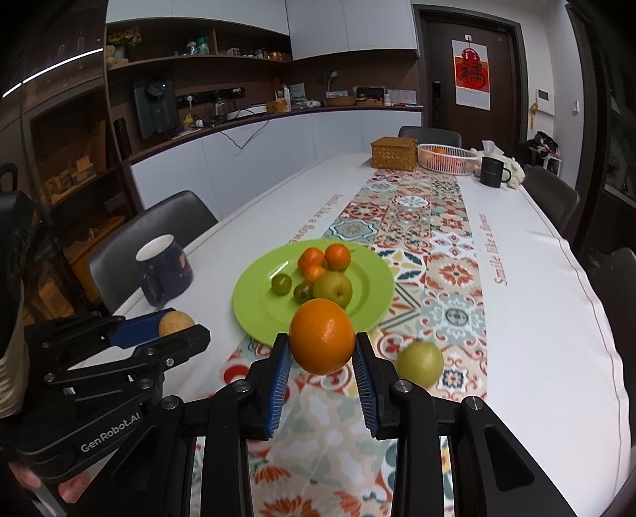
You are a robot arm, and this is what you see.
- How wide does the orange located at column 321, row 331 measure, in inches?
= 1.2
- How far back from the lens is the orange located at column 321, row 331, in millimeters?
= 104
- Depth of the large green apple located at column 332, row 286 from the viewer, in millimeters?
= 283
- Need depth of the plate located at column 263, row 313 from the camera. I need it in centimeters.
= 31.2
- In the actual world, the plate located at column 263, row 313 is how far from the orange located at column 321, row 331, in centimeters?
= 22.3
